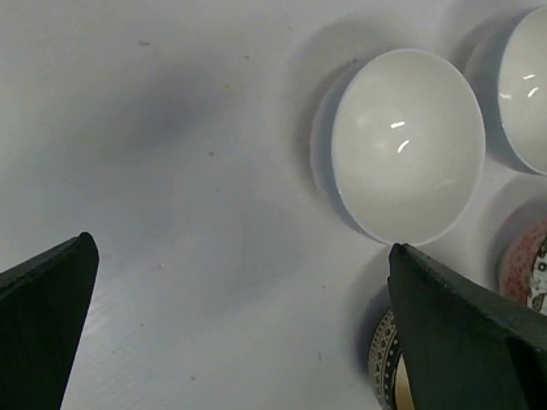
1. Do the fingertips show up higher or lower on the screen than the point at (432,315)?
The fingertips are higher in the picture.
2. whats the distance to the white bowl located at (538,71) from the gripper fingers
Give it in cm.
It measures 34.9 cm.
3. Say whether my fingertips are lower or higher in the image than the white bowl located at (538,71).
The fingertips are lower in the image.
